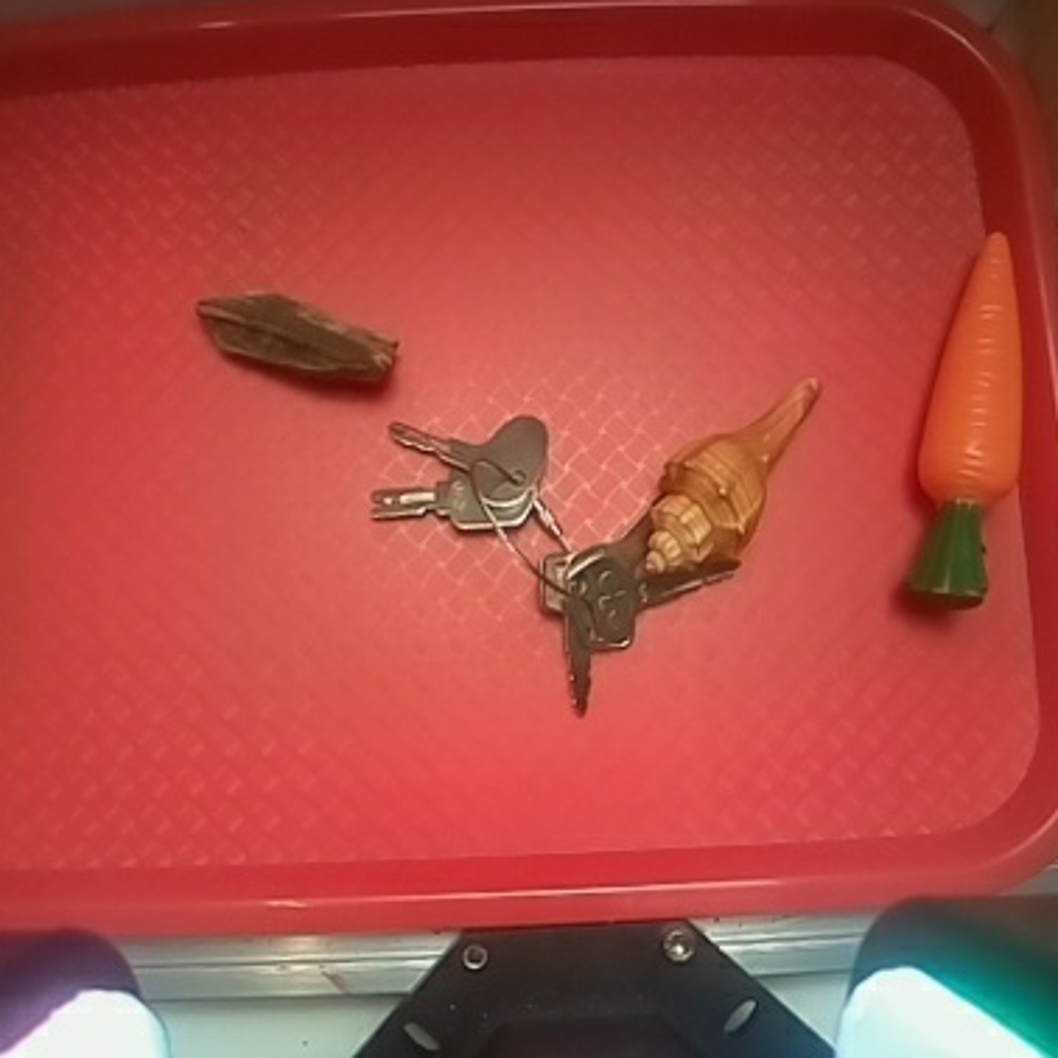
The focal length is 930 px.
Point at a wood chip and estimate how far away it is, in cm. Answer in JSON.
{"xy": [295, 337], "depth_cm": 29.3}
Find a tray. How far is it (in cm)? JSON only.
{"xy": [186, 687], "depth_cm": 29.9}
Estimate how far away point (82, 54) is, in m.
0.311
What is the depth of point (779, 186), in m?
0.307
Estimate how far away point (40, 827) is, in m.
0.296
